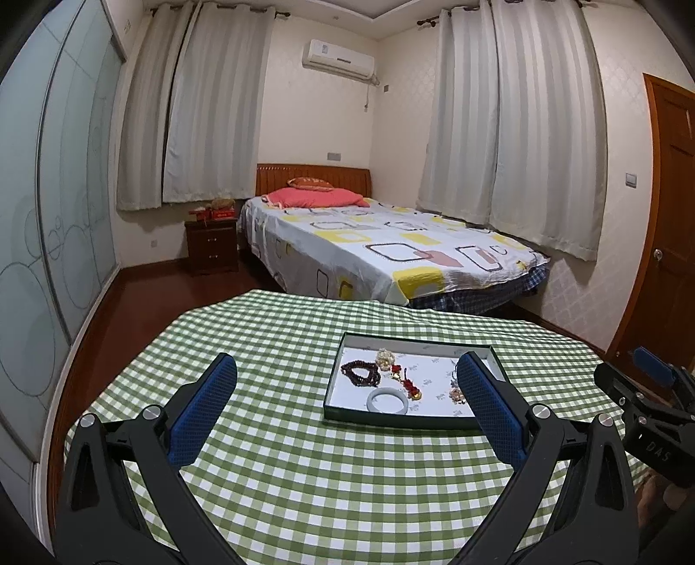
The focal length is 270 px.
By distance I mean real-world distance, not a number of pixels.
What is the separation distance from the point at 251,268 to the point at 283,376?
80.71 inches

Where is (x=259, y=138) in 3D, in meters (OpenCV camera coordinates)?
(-0.881, -1.421, 2.302)

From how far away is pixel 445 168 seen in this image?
2115mm

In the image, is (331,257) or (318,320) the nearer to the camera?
(318,320)

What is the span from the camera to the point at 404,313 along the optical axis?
74.4 cm

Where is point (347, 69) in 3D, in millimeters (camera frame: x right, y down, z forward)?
(-7, -2357, 2303)

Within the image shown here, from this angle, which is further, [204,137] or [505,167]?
[204,137]

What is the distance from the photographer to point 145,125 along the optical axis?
5.020 feet

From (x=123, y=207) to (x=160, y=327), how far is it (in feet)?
4.42

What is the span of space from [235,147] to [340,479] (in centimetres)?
257.4

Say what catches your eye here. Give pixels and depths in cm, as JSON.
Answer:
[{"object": "checked counter", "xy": [304, 470], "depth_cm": 28.6}, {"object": "tray", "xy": [393, 423], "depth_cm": 35.9}]

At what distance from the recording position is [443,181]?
2139mm

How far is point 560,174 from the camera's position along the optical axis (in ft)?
4.10

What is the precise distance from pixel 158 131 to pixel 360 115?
7.340 feet

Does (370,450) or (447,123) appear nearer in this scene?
(370,450)

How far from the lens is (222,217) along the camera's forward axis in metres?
2.06

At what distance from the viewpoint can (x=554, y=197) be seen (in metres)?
1.32

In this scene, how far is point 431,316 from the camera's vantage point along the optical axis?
75.4 centimetres
